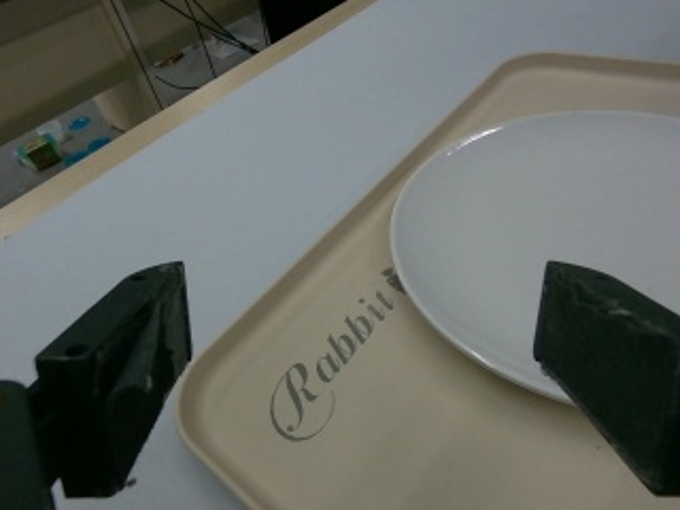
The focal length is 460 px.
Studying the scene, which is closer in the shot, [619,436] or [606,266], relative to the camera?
[619,436]

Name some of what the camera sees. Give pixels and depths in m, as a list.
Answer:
- plate (610, 224): 0.248 m

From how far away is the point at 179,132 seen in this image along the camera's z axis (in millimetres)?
414

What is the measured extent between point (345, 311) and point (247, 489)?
0.307ft

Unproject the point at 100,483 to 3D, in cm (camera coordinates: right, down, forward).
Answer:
(-3.5, 3.4, 6.7)

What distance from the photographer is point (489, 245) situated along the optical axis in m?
0.252

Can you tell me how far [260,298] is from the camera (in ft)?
0.778

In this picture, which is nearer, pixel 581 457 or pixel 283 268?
pixel 581 457

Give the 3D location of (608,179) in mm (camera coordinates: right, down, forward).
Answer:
(155, -44, 270)

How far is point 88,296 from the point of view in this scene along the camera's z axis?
0.905 ft

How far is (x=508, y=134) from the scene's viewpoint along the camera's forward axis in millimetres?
311

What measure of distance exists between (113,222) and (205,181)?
0.072 metres

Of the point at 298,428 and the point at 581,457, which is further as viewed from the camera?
the point at 298,428

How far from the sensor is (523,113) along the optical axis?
0.342 metres

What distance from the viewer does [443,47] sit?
458 millimetres

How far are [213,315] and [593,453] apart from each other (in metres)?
0.184

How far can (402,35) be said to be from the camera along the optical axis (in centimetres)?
49.8

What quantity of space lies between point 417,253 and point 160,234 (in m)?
0.173
